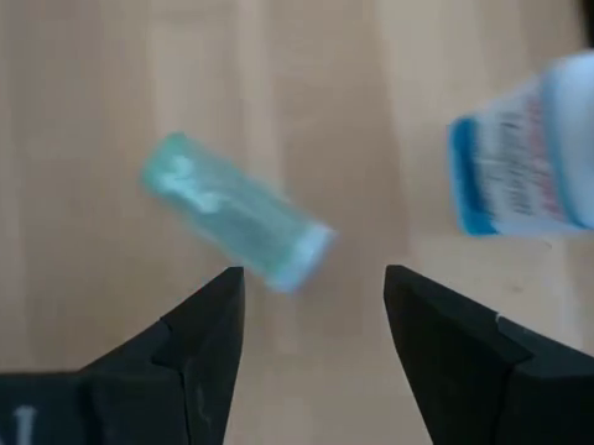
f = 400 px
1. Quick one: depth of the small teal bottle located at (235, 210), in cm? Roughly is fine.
14
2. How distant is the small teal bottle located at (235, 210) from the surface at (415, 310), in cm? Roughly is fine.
7
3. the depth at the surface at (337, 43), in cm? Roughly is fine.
16
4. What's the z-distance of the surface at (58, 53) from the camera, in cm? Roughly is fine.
14
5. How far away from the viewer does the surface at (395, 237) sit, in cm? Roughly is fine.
16
